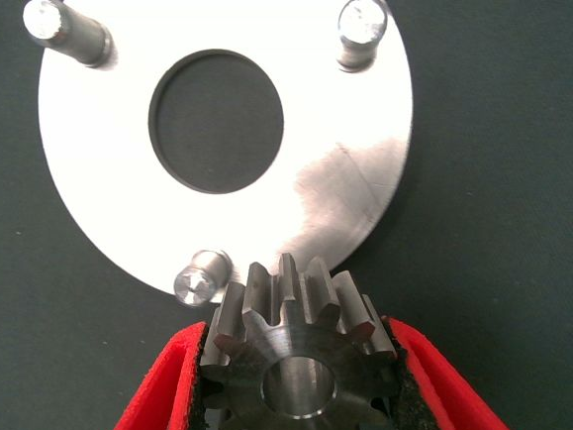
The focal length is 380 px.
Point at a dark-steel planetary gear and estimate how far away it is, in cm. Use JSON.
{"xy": [299, 351], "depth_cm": 7.6}
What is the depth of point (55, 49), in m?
0.116
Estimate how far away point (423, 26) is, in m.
0.128
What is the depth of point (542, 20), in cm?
12.4
